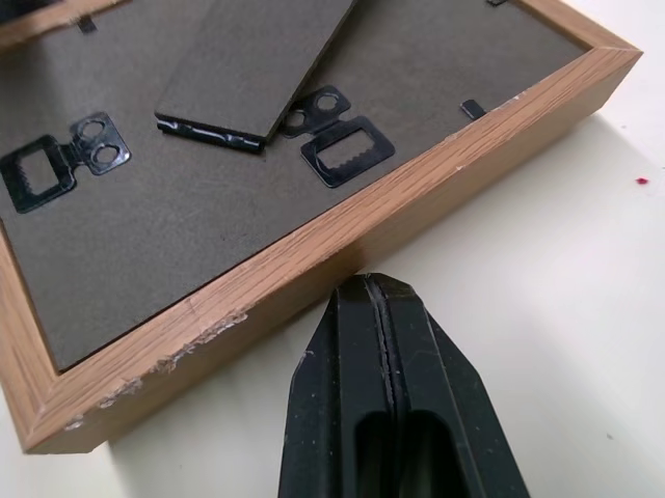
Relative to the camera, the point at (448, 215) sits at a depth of 120 mm.
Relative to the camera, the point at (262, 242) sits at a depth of 88 mm.
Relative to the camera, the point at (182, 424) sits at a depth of 97 mm.
